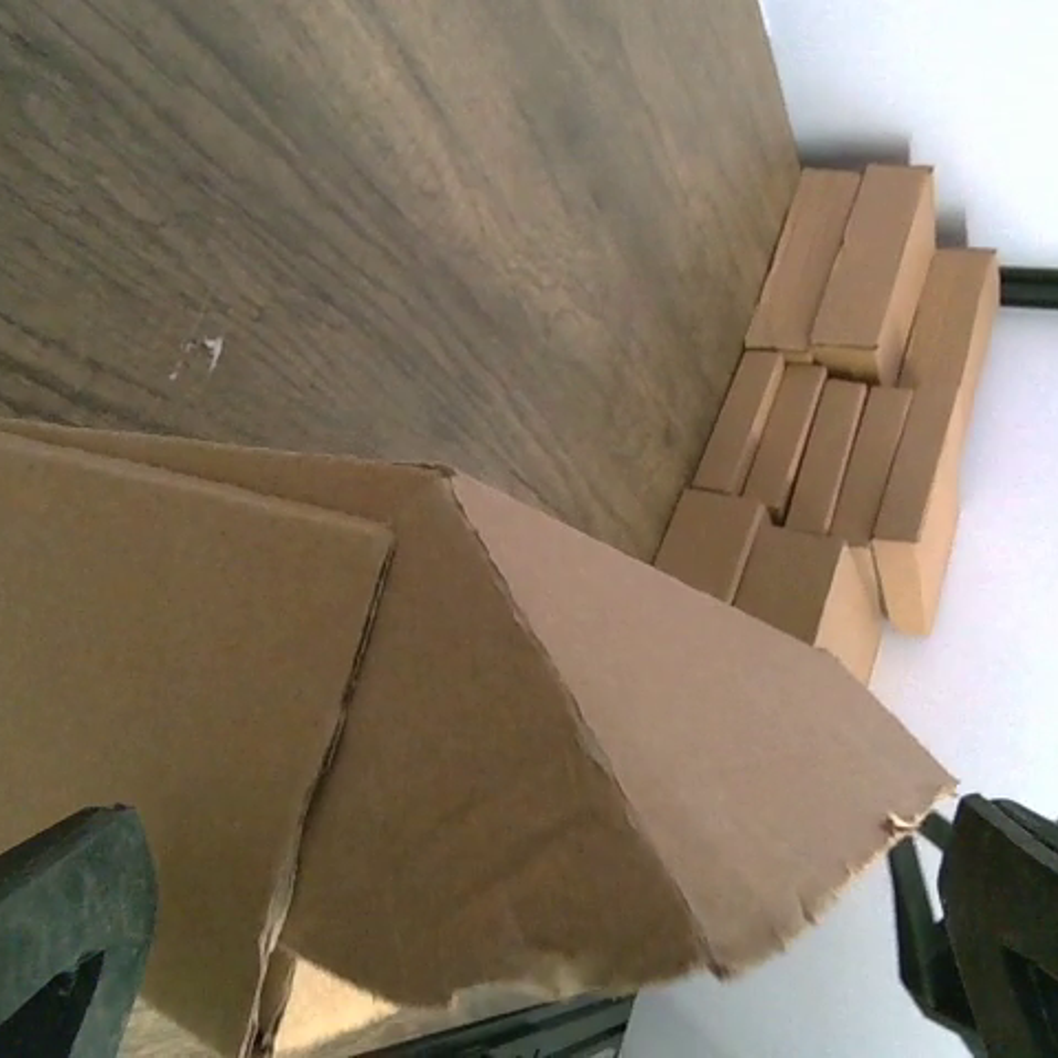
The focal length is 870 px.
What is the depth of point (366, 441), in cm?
35.2
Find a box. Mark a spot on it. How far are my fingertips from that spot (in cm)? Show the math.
Where the fingertips would meet: pixel (547, 851), depth ~ 9.5 cm
Box: pixel (433, 748), depth ~ 9.0 cm
Forward = object depth - fingertip depth = 9.0 - 9.5 = -0.5 cm
Right of the fingertips ~ -1.2 cm
Down from the fingertips ~ -1.3 cm
Straight-line distance = sqrt(forward**2 + right**2 + down**2) = sqrt((-0.5)**2 + (-1.2)**2 + (-1.3)**2) = 1.8 cm
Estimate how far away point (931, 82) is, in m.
0.662
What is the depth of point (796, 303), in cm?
69.9
